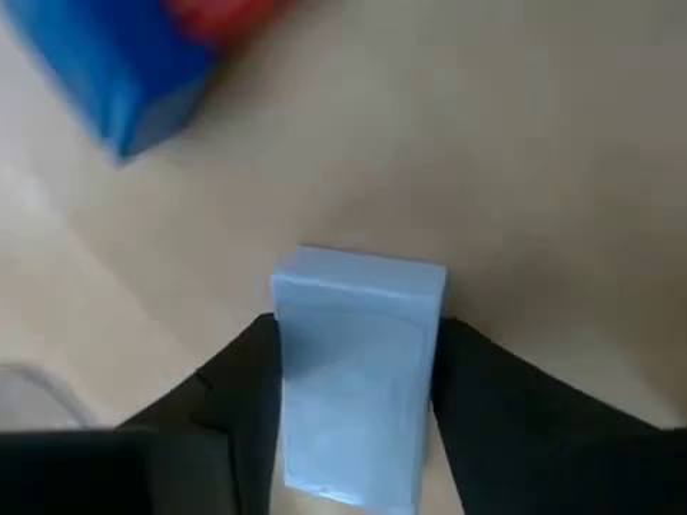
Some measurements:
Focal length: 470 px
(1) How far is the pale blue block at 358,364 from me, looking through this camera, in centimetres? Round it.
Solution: Around 9cm.
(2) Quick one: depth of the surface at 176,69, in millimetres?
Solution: It's 77mm away.
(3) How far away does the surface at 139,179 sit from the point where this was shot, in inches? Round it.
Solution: It's 4in away.
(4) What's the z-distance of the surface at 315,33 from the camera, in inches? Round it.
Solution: It's roughly 3in from the lens.
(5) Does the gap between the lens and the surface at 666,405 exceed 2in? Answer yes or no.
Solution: yes
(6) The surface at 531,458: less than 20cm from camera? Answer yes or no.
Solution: yes
